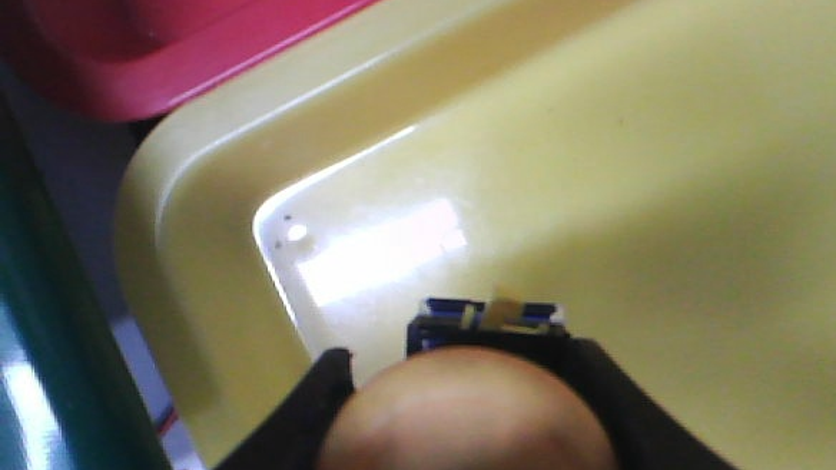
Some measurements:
To line the gripper up with the yellow tray near (637, 116), it should move 1.8 inches to the right and 1.0 inches up.
The remaining forward travel before the fingers are even with the yellow tray near (637, 116) is 3.6 inches.
